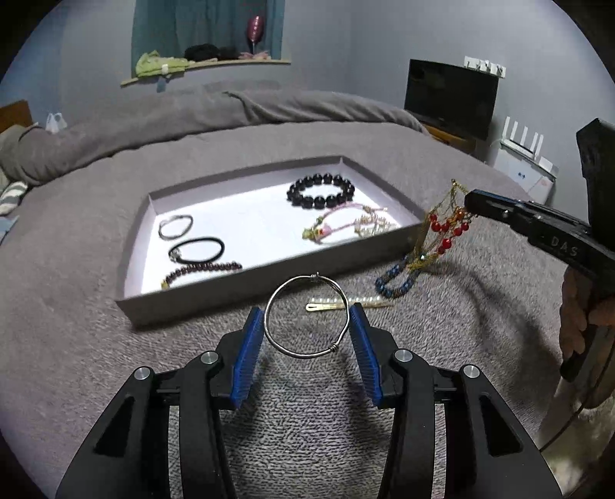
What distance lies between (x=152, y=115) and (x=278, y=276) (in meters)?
0.763

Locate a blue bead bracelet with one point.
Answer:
(396, 278)

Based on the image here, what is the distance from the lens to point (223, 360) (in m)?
0.076

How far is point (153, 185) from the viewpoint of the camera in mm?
338

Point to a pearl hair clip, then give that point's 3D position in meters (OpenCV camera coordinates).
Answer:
(328, 306), at (0.016, 0.039, 0.173)

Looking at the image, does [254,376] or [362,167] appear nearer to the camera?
[254,376]

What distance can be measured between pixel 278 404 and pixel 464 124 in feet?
5.452

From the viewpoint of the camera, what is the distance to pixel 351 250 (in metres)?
0.186

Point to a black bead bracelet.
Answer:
(319,190)

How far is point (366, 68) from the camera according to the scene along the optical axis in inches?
69.51

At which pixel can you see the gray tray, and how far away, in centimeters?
[238,282], 15.9 centimeters

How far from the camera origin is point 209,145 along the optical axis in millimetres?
503

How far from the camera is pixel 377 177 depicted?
0.939 feet

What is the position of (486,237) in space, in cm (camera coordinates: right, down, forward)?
(23.7, -2.2, 24.9)

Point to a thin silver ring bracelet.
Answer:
(306, 316)

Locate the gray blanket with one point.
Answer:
[77,345]

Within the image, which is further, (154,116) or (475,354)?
(154,116)

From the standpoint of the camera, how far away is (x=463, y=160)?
53.6 centimetres

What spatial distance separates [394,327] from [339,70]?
277.2 centimetres

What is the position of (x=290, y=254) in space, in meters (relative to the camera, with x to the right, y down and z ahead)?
(-0.016, 0.001, 0.222)

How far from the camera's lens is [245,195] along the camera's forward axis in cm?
30.7

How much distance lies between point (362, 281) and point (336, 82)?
268.8 cm

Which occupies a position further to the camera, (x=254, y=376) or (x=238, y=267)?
(x=238, y=267)
